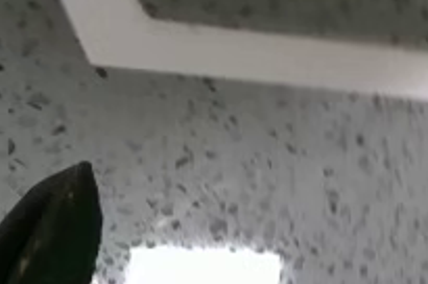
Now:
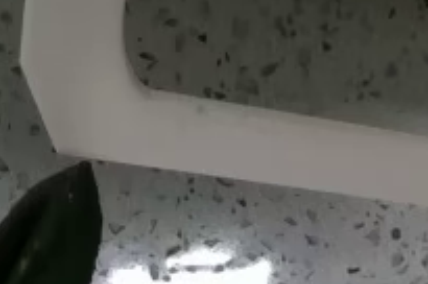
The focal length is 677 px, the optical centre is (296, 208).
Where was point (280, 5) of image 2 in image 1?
out of view
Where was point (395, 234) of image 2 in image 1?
[359, 141]
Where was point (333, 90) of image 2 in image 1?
[298, 25]
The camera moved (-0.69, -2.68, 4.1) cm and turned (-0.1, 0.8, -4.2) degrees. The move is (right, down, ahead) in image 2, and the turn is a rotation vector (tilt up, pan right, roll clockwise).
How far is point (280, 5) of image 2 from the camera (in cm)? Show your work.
Same point in image 1: out of view, so can't triangulate
Depth by eye ≈ 15.0 cm
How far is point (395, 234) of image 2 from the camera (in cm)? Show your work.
Same point in image 1: (359, 141)
Lens distortion: small
Without the rotation = (359, 141) rotated by (0.1, -0.8, 4.2) degrees = (354, 144)
Parallax in y = 144 − 234 = -90 px
Pixels from centre = 144 − 208 = -64 px
Depth = (focal length × move down − pixels from centre × move ahead) ÷ parallax = (677 × (-2.68) − (-64) × 4.1) ÷ (-90) = (-1814.36 − (-262.4)) ÷ (-90) = -1551.96 ÷ (-90) = 17.2 cm
